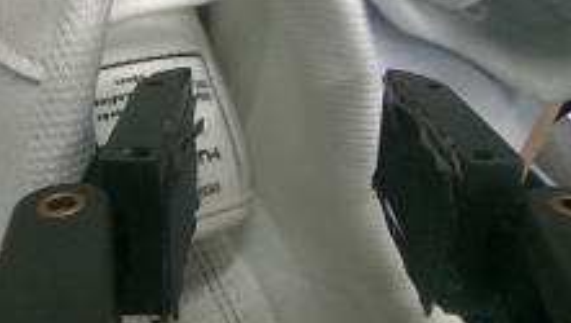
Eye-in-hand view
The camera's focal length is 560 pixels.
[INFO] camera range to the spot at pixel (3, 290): 5.7 cm.
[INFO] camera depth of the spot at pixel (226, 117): 14.4 cm.
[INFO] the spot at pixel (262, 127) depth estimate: 14.9 cm.
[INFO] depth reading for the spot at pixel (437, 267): 8.6 cm.
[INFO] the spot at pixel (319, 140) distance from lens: 12.6 cm.
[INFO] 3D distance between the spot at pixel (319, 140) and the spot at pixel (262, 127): 2.7 cm.
